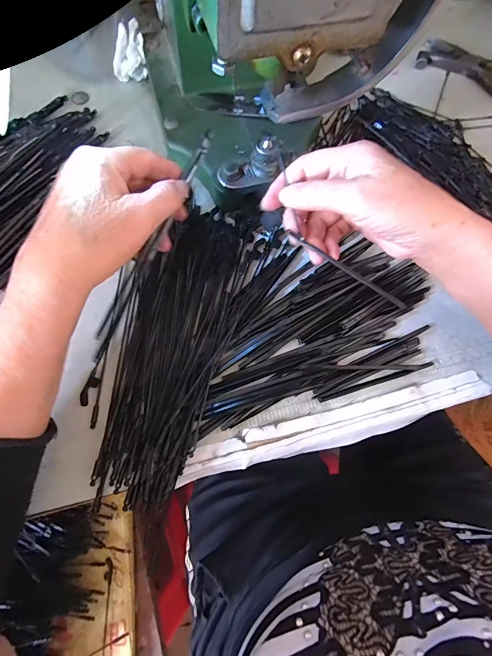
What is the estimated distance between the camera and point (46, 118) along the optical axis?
343mm

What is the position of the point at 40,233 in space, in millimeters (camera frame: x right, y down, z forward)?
(-112, -51, 190)

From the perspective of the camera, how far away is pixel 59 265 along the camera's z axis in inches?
7.35

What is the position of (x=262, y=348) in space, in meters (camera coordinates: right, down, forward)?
(0.013, 0.016, 0.277)

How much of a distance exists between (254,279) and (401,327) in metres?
0.13

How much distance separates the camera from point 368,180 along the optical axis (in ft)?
0.72

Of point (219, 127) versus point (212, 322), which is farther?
point (219, 127)

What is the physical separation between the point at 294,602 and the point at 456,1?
647mm

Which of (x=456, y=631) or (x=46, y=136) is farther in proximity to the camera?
(x=46, y=136)

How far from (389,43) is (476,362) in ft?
0.78

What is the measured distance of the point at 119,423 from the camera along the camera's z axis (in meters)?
0.25

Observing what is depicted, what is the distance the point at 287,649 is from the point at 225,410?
140 millimetres

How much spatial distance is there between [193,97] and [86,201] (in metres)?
0.20

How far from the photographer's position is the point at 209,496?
0.41 meters

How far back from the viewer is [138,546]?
0.42 m

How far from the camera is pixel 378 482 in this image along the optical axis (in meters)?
0.40

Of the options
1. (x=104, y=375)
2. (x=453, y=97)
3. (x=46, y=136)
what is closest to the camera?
(x=104, y=375)

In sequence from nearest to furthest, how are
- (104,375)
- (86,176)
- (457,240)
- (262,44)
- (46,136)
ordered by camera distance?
(262,44) → (86,176) → (457,240) → (104,375) → (46,136)

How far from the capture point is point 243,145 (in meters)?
0.32

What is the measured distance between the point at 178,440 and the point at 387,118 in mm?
369

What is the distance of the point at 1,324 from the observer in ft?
0.62

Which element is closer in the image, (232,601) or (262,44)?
(262,44)

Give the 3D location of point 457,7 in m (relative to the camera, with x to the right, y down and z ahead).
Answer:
(0.259, -0.392, 0.428)
